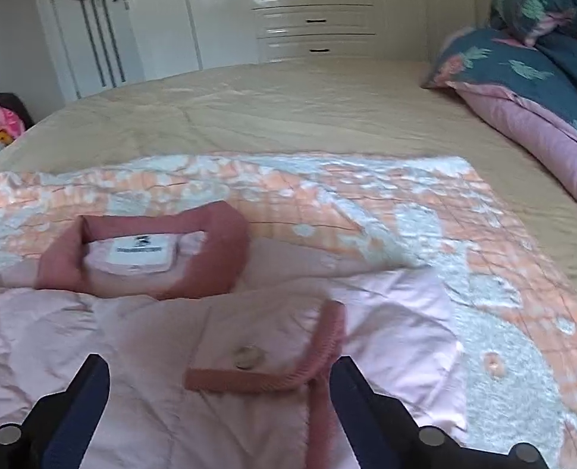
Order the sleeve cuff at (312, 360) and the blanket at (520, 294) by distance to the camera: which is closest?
sleeve cuff
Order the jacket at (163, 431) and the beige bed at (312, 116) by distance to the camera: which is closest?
jacket
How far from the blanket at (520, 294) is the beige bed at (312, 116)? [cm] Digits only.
60.5
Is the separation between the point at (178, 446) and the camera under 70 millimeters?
no
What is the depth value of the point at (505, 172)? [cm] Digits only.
57.6
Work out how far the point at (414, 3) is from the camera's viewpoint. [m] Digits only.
2.079
